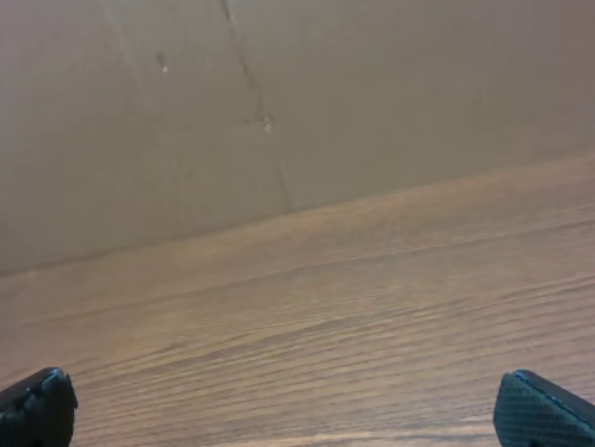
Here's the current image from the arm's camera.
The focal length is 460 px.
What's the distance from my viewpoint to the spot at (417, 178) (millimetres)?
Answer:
607 mm
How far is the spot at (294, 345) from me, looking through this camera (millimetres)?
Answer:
395 mm
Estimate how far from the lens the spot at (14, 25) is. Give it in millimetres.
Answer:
561 mm
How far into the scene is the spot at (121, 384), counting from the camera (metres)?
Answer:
0.410 m
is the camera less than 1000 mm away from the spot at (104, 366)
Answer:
yes
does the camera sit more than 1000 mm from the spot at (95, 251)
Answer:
no
